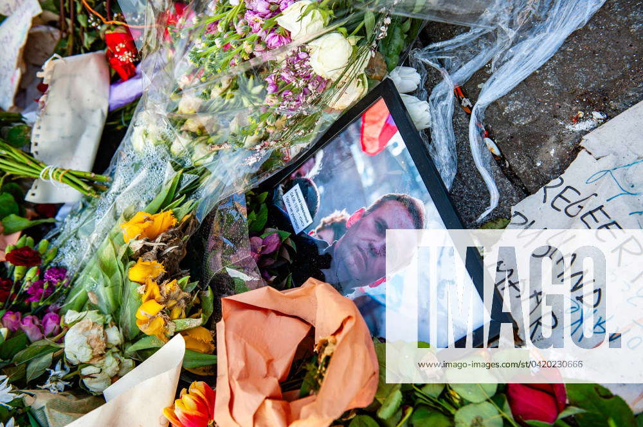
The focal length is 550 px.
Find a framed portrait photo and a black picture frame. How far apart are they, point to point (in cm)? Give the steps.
Framed portrait photo: pixel (364, 206), depth ≈ 58.8 cm
Black picture frame: pixel (429, 182), depth ≈ 53.2 cm
Gap in the image plane ≈ 6.2 cm
Depth gap = 58.8 - 53.2 = 5.6 cm
Distance = √(gap in the image plane² + depth gap²) = √(6.2² + 5.6²) = 8.4 cm
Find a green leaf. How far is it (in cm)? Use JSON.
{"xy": [393, 44], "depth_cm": 58.9}
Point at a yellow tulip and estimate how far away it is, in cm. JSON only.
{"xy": [148, 225], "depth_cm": 57.9}
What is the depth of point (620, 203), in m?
0.526
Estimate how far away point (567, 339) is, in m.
0.528
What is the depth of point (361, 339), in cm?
44.1
